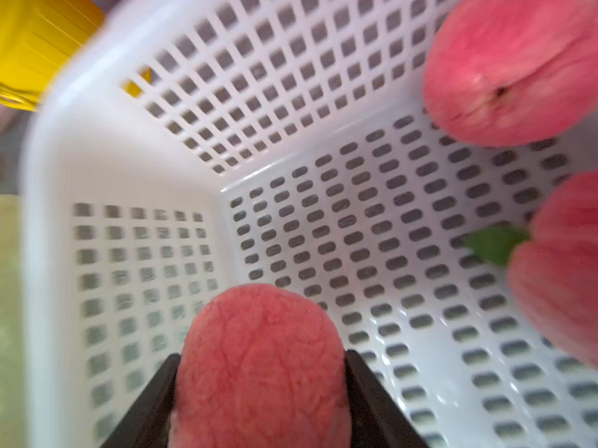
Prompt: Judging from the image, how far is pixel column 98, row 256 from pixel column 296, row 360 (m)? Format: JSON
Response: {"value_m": 0.103}

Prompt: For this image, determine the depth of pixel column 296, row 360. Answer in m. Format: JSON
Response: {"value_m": 0.074}

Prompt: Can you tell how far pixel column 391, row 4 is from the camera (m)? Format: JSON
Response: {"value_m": 0.128}

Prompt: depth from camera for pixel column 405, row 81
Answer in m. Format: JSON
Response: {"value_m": 0.163}

